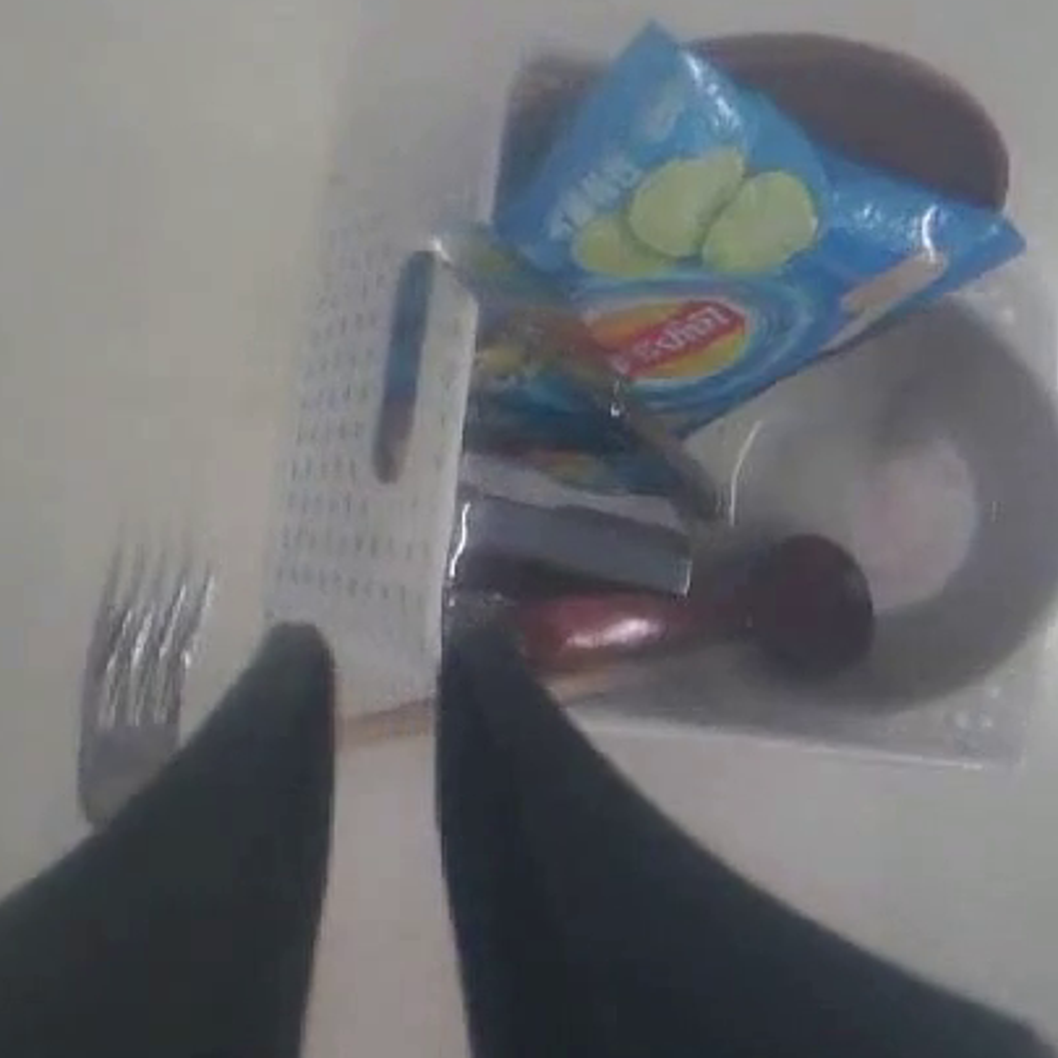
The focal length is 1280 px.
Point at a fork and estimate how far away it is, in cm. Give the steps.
Location: (158, 589)
Endpoints: (88, 672), (182, 694)
Size in pixels = √((182 - 88)² + (694 - 672)²) = 97 px
Real size ≈ 2.5 cm
Distance from the camera = focal length × real size / size in pixels = 1280 × 2.5 / 97 = 33.0 cm
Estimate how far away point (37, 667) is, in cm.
30.4
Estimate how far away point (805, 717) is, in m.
0.354
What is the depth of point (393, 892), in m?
0.354
